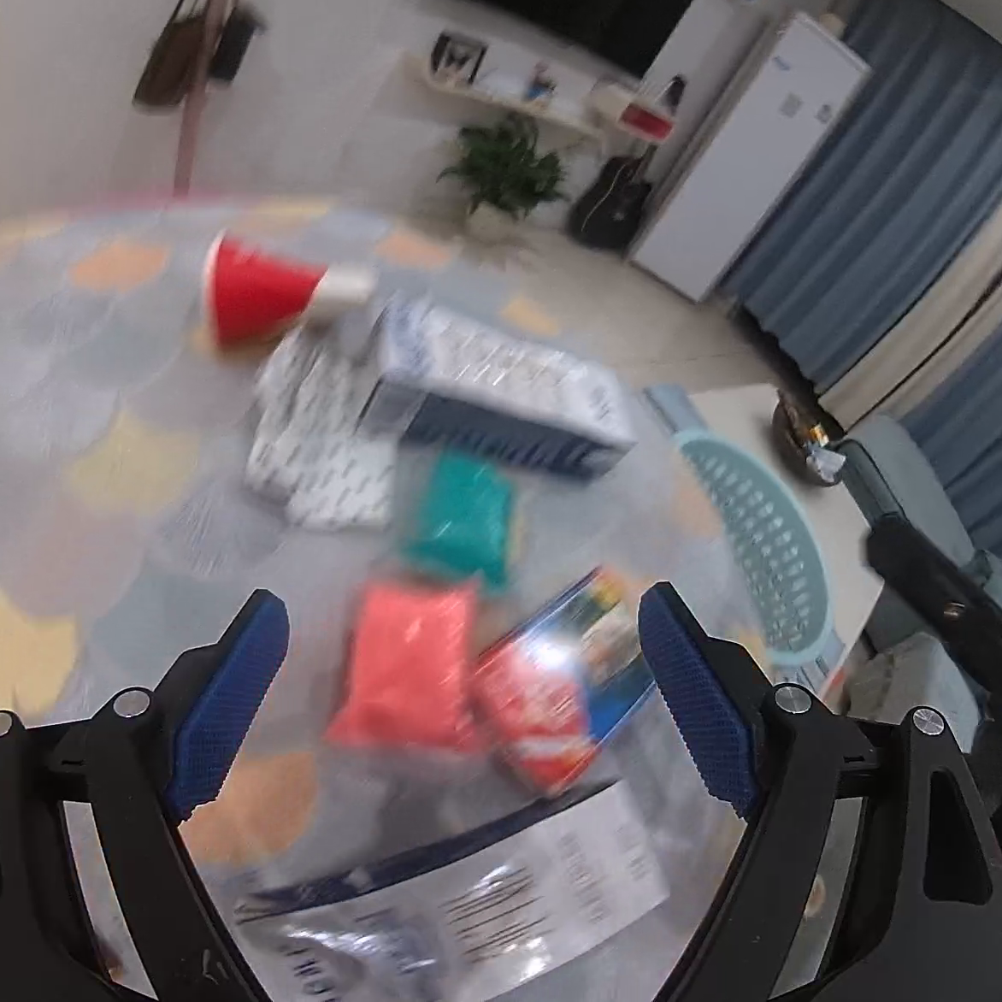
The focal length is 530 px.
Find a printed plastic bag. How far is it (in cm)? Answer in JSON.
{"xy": [457, 909], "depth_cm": 10.9}
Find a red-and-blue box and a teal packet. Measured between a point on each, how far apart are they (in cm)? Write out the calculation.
Red-and-blue box: pixel (564, 704), depth ~ 17.9 cm
Teal packet: pixel (466, 520), depth ~ 20.2 cm
Difference in the image plane ~ 7.7 cm
Depth difference = 20.2 - 17.9 = 2.3 cm
Straight-line distance = sqrt(difference in the image plane**2 + depth difference**2) = sqrt(7.7**2 + 2.3**2) = 8.0 cm
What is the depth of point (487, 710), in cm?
16.8
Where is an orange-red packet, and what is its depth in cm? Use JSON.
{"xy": [410, 678], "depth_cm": 15.4}
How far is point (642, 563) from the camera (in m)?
0.26
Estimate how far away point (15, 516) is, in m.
0.15
